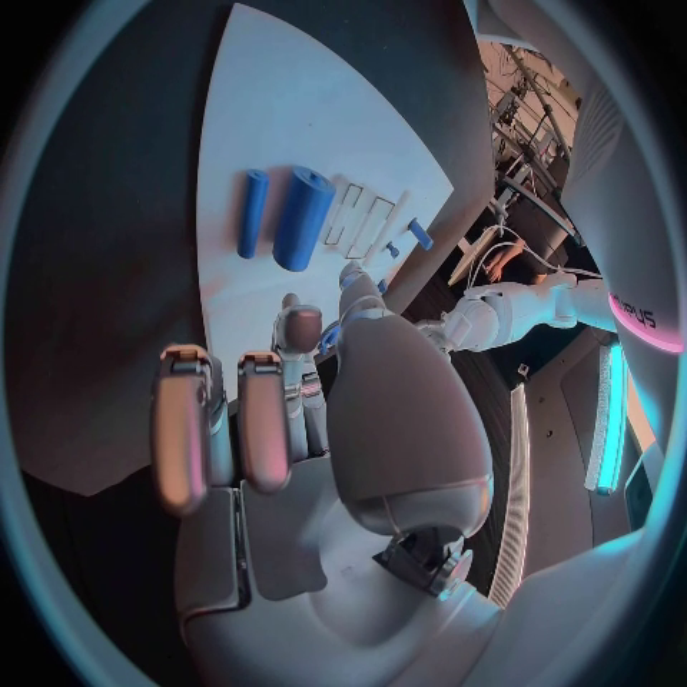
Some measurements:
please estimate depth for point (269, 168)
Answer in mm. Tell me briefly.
Close to 102 millimetres.
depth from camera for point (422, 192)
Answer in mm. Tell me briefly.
Estimated at 234 millimetres.
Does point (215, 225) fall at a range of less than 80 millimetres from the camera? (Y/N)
N.
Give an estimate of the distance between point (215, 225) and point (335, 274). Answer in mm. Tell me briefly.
My estimate is 170 millimetres.
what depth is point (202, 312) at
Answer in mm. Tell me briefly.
Its depth is about 148 millimetres.
